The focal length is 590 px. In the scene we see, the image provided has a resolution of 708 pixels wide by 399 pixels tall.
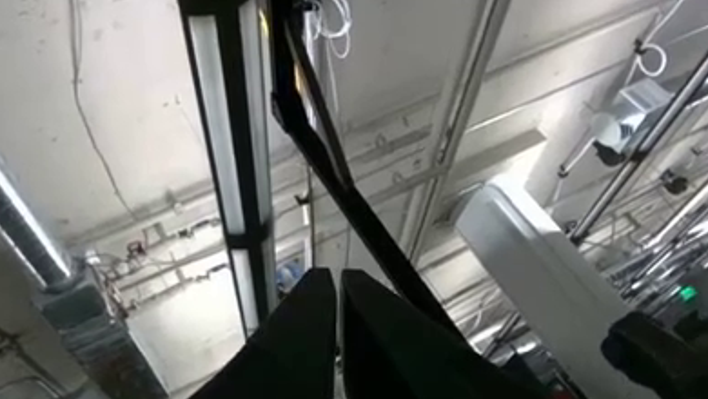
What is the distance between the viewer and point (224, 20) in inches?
58.64

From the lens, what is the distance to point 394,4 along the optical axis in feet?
9.23

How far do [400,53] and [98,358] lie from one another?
2.44m

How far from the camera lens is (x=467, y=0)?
3.04 m

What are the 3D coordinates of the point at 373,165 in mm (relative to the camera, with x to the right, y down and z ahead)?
(105, -208, 3680)

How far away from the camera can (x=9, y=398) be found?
3.57m

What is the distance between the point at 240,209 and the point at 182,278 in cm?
146.6

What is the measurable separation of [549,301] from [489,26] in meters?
1.95

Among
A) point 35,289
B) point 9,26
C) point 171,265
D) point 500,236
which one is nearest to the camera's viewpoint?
point 9,26

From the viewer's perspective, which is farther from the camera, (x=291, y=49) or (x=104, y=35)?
(x=104, y=35)

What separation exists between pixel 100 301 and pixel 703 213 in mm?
6094

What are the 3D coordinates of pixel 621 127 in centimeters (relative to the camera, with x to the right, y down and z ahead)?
(209.0, -56.9, 490.4)

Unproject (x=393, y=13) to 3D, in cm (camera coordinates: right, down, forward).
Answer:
(18.0, -89.7, 286.3)

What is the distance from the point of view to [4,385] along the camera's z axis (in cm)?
353.7

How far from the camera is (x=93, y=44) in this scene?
2138mm

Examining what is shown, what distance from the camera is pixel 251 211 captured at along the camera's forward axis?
2234 mm

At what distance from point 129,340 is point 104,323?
0.922 feet

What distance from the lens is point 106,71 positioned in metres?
2.26

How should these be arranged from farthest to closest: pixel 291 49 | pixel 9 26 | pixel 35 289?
pixel 35 289 > pixel 9 26 > pixel 291 49

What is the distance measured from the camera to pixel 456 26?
10.351 ft

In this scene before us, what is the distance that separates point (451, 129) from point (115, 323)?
226.3 cm

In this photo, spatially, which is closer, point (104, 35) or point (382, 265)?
point (382, 265)

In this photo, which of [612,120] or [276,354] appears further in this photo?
[612,120]
